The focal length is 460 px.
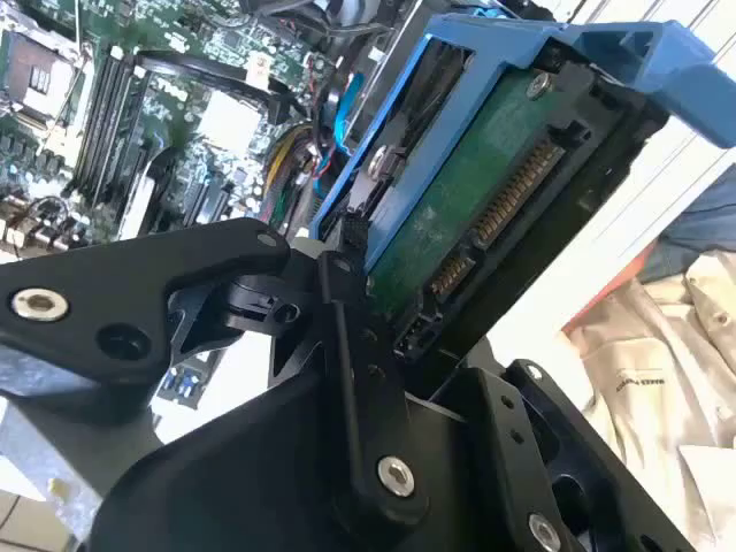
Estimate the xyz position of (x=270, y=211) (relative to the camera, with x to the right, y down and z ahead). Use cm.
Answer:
(-8.0, -5.3, 38.0)

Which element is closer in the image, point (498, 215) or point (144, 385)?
point (144, 385)

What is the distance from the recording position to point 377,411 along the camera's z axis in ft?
0.239

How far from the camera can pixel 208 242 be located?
94mm

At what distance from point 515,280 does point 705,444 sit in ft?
2.058

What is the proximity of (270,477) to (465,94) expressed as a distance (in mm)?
100

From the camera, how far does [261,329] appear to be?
0.106m

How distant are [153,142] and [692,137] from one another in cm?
51.6

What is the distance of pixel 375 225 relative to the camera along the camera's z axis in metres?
0.142

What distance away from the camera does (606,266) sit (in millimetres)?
521

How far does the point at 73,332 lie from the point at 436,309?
70 millimetres

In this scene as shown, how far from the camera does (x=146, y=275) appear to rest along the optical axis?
0.077 m

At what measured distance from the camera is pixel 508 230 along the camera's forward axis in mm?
92

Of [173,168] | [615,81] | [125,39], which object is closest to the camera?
[615,81]

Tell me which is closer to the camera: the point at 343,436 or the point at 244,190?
the point at 343,436

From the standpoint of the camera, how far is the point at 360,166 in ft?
0.575

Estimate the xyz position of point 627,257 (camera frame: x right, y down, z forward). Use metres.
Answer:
(0.297, -0.020, 0.514)

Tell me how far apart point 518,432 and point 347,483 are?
1.60 inches

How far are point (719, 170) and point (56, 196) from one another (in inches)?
26.09

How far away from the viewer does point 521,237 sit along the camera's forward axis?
9.1 centimetres

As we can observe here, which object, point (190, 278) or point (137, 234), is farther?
point (137, 234)

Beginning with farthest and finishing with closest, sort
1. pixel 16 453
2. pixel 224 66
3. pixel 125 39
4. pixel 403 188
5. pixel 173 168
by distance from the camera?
pixel 173 168 → pixel 125 39 → pixel 224 66 → pixel 403 188 → pixel 16 453

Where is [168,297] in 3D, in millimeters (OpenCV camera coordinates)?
(-33, 4, 76)
